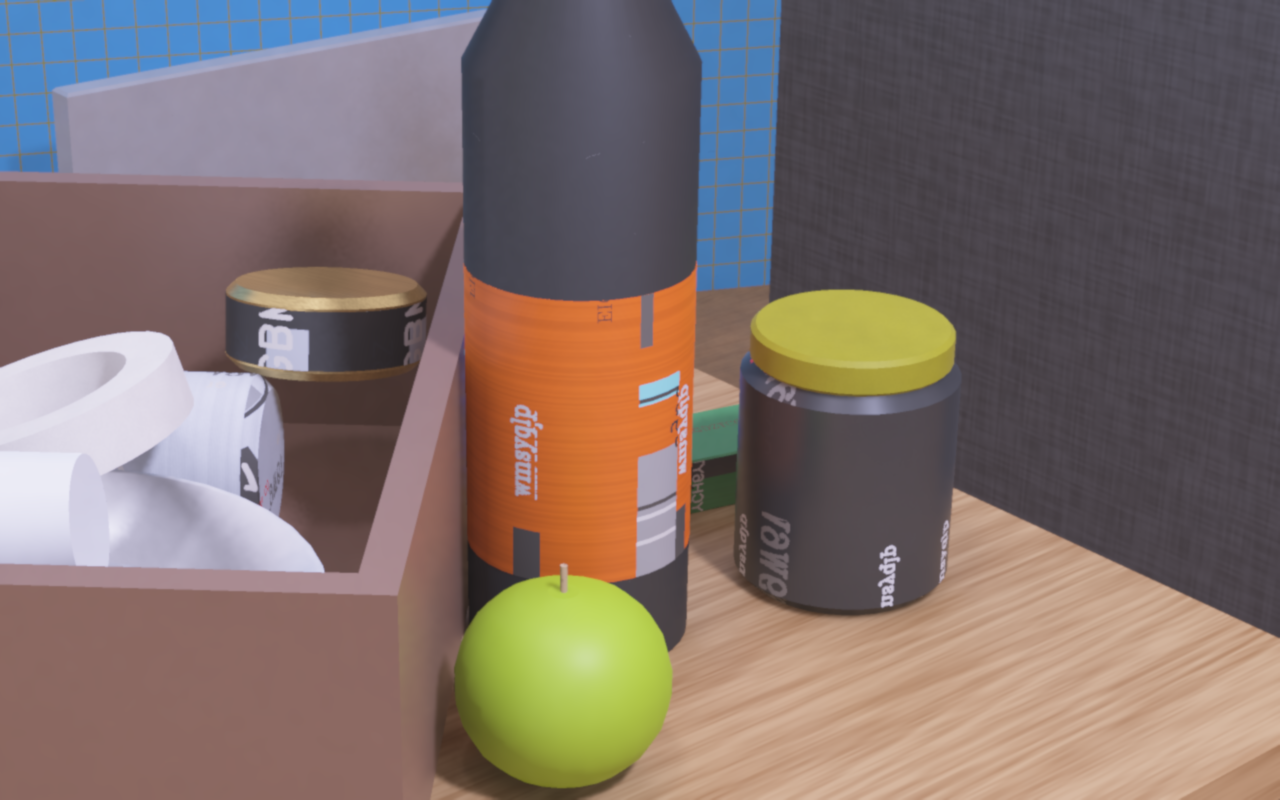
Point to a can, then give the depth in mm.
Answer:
(325, 323), 979 mm

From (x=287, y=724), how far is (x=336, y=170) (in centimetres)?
244.3

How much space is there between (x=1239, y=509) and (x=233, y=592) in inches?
31.81

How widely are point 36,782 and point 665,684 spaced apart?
8.51 inches

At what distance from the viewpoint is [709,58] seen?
3.519 m

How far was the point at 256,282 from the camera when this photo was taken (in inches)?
39.78

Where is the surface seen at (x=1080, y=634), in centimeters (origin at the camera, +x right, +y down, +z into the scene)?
(17.7, 9.4, 96.0)

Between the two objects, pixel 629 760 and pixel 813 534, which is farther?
pixel 813 534

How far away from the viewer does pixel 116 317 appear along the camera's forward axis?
1.112 meters

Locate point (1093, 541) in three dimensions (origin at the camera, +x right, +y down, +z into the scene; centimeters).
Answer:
(28.1, 8.8, 148.1)

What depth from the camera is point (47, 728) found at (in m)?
0.750

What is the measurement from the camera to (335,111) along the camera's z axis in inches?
122.38

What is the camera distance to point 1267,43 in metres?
1.291

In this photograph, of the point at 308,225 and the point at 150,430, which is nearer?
the point at 150,430

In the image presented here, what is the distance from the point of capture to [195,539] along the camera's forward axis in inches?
36.19

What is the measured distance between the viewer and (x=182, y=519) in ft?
3.036

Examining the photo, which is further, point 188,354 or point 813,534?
point 188,354

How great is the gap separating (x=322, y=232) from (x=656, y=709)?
1.160 ft
